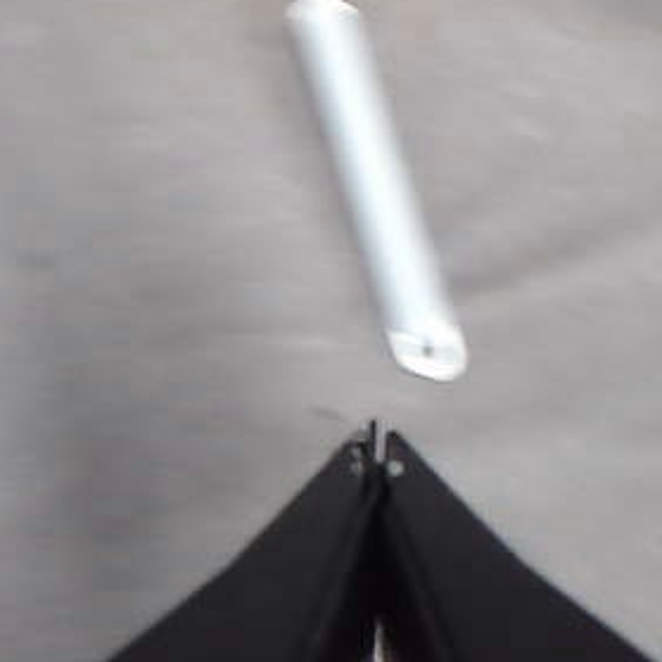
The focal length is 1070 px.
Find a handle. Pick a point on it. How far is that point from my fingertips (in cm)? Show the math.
Where the fingertips would meet: at (375, 468), depth ~ 13.3 cm
Handle: at (423, 333), depth ~ 38.9 cm
Ahead = object depth - fingertip depth = 38.9 - 13.3 = 25.6 cm
Right of the fingertips ~ 1.7 cm
Down from the fingertips ~ 0.3 cm
Distance = sqrt(ahead**2 + right**2 + down**2) = sqrt(25.6**2 + 1.7**2 + 0.3**2) = 25.7 cm
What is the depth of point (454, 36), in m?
0.475
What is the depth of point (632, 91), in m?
0.470
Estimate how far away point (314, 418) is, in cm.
37.9
